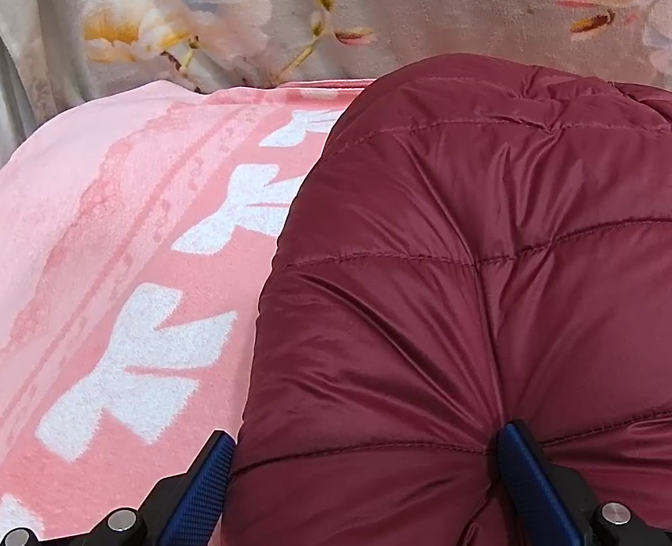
I'd like the distance from the camera to the pink blanket at <91, 282>. Use cm. Reply in plain English.
26.3 cm or so.
Give the depth of the maroon quilted puffer jacket at <530, 316> relative to the camera. Use cm. Reply in plain English.
About 10.4 cm from the camera.
Find the distance between the point at <446, 464> and the camera. Use cm. Reply in plain English.
About 8.9 cm from the camera.
Give me the range from the camera to the point at <121, 403>. Use cm. Reply in plain English.
Depth: 17.2 cm.
Tell me by how much the point at <306, 36> is farther from the camera than the point at <255, 156>. Use cm. Reply in plain English.
Roughly 6.2 cm farther from the camera.
Out of the point at <323, 58> and the point at <45, 270>, which one is the farther away? Reply in plain English.
The point at <323, 58> is more distant.
